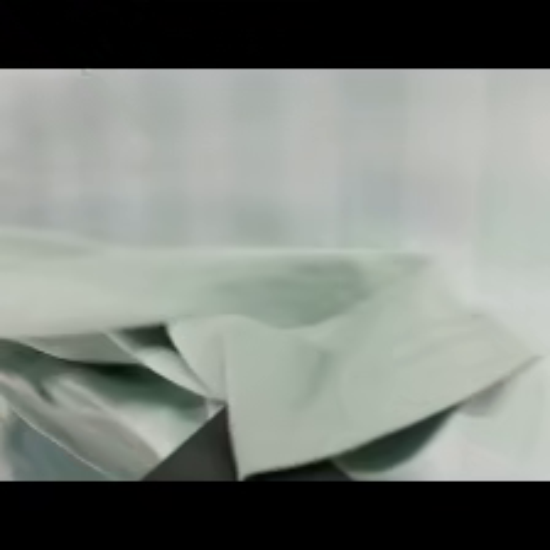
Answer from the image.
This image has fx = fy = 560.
the surface at (379, 151) / the surface at (529, 195) distance: 8 cm
the surface at (477, 305) z distance from camera: 29 cm
the surface at (286, 101) distance to camera: 33 cm
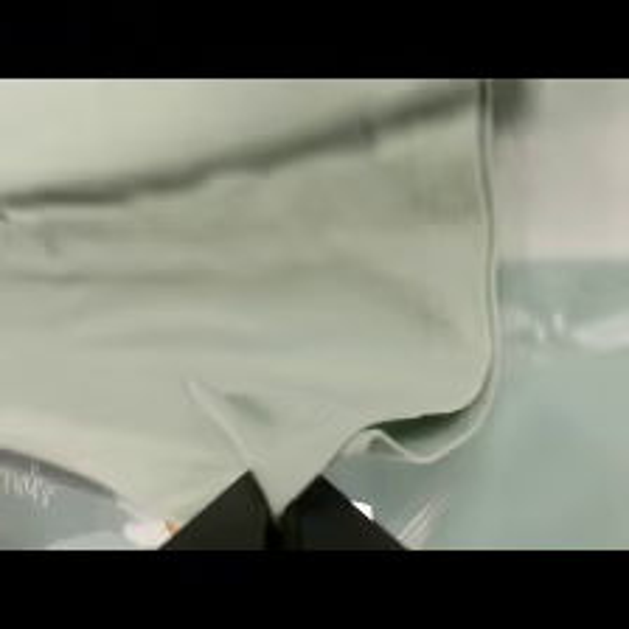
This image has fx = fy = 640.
the surface at (71, 197) / the surface at (447, 366) distance: 20 cm
the surface at (565, 369) z distance from camera: 21 cm
the surface at (402, 256) distance to camera: 24 cm
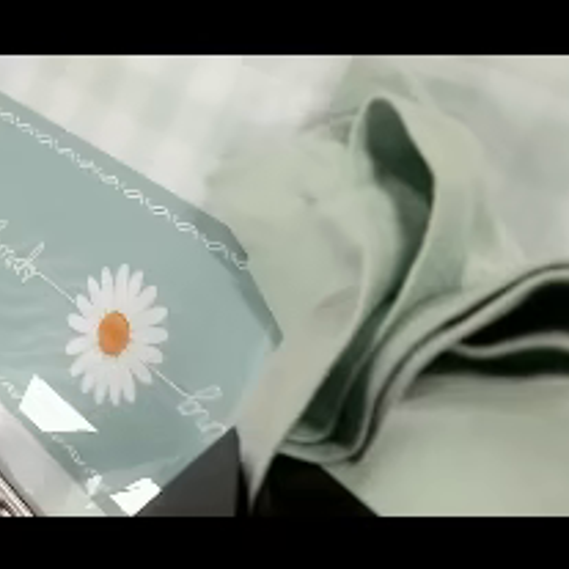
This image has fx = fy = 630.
the surface at (89, 97) / the surface at (48, 457) distance: 35 cm
the surface at (31, 89) z distance from camera: 66 cm
the surface at (45, 314) distance to camera: 61 cm
